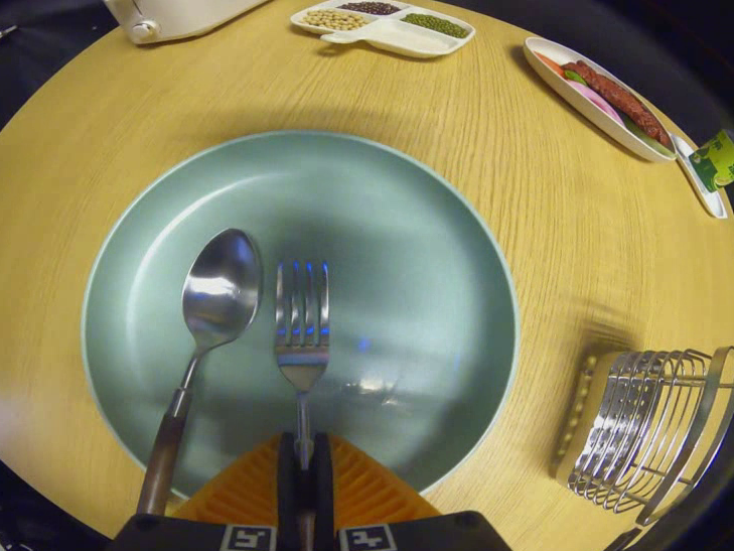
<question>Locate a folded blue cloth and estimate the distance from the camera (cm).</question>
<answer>No folded blue cloth in view, so I can't say.</answer>
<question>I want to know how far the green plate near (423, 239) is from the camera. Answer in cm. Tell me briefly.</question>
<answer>16.1 centimetres from the camera.</answer>
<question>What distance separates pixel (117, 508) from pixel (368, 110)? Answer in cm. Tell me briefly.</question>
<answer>Close to 33.7 centimetres.</answer>
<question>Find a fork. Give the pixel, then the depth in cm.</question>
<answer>(302, 323), 14.1 centimetres</answer>
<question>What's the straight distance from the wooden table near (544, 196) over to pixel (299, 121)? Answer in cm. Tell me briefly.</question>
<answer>Approximately 16.2 centimetres.</answer>
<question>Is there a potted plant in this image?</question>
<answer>No</answer>
